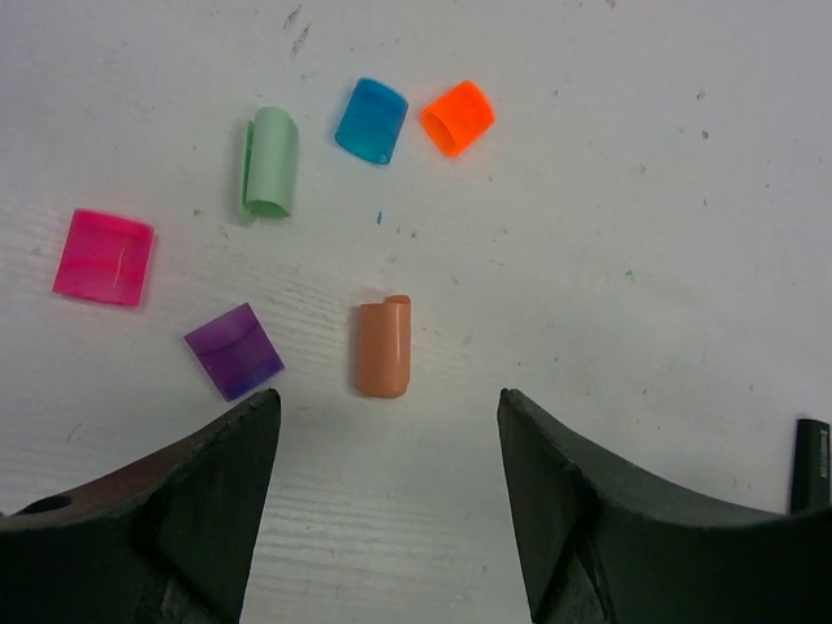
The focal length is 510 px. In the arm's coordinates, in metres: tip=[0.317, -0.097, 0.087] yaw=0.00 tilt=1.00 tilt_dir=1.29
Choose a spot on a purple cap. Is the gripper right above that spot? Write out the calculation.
Purple cap: pixel (235, 351)
Going straight down, the gripper lands at: (330, 388)
Offset right in the image ~ -0.040 m
Offset up in the image ~ 0.015 m
Image right, in the arm's axes = (cos(yaw), sin(yaw)) = (cos(0.00), sin(0.00)) = (1.000, 0.000)
Image up, in the arm's axes = (-sin(yaw), cos(yaw)) = (0.000, 1.000)
Move = offset right * image right + offset up * image up = -0.040 * (1.000, 0.000) + 0.015 * (0.000, 1.000) = (-0.040, 0.015) m
Goal = tip + move = (0.317, -0.097) + (-0.040, 0.015) = (0.277, -0.082) m
Length of the move = sqrt((-0.040)**2 + 0.015**2) = 0.043 m
Lined up (within 0.02 m)? 0.043 >= 0.02, so no
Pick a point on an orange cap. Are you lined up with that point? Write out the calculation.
Orange cap: pixel (382, 367)
Going straight down, the gripper lands at: (330, 388)
Offset right in the image ~ 0.017 m
Offset up in the image ~ 0.009 m
Image right, in the arm's axes = (cos(yaw), sin(yaw)) = (cos(0.00), sin(0.00)) = (1.000, 0.000)
Image up, in the arm's axes = (-sin(yaw), cos(yaw)) = (0.000, 1.000)
Move = offset right * image right + offset up * image up = 0.017 * (1.000, 0.000) + 0.009 * (0.000, 1.000) = (0.017, 0.009) m
Goal = tip + move = (0.317, -0.097) + (0.017, 0.009) = (0.334, -0.088) m
Length of the move = sqrt(0.017**2 + 0.009**2) = 0.019 m
Lined up (within 0.02 m)? 0.019 < 0.02, so yes
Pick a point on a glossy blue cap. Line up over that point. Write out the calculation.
Glossy blue cap: pixel (377, 109)
Going straight down, the gripper lands at: (330, 388)
Offset right in the image ~ 0.014 m
Offset up in the image ~ 0.123 m
Image right, in the arm's axes = (cos(yaw), sin(yaw)) = (cos(0.00), sin(0.00)) = (1.000, 0.000)
Image up, in the arm's axes = (-sin(yaw), cos(yaw)) = (0.000, 1.000)
Move = offset right * image right + offset up * image up = 0.014 * (1.000, 0.000) + 0.123 * (0.000, 1.000) = (0.014, 0.123) m
Goal = tip + move = (0.317, -0.097) + (0.014, 0.123) = (0.331, 0.026) m
Length of the move = sqrt(0.014**2 + 0.123**2) = 0.124 m
Lined up already (within 0.02 m)? 0.124 >= 0.02, so no
